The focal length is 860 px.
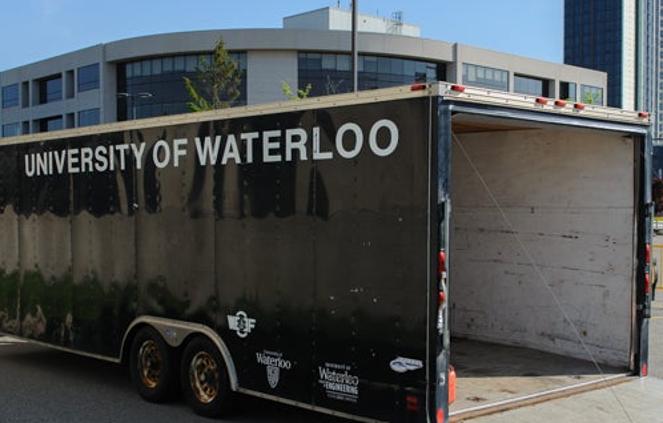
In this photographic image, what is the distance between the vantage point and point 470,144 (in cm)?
941

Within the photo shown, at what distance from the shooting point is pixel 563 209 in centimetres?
839

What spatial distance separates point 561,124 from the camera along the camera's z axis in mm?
6903

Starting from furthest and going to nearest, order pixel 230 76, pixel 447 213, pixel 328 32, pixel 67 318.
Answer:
pixel 328 32
pixel 230 76
pixel 67 318
pixel 447 213

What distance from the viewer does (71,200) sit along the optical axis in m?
9.51

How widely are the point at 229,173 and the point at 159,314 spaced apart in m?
1.67

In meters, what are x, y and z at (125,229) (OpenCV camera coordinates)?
(-2.03, 0.18, 8.70)

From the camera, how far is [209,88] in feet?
84.6

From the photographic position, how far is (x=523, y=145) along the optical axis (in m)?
8.86

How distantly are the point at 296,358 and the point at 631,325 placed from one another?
310 centimetres

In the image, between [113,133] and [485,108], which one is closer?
[485,108]

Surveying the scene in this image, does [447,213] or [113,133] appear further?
[113,133]

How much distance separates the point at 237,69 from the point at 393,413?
2406 cm

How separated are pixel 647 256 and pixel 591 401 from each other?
1.54 meters

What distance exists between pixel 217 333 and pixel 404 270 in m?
2.27

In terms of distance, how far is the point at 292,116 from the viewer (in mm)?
6910

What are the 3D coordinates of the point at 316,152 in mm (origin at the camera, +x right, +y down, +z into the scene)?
(-114, -457, 6711)

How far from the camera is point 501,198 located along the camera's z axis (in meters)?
9.15

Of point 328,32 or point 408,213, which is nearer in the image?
point 408,213

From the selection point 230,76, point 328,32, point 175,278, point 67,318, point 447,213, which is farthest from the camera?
point 328,32

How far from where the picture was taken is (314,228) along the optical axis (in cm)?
670

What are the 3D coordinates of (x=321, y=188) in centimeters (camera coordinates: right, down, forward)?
(-7, -18, 666)

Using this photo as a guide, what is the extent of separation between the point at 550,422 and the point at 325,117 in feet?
9.34
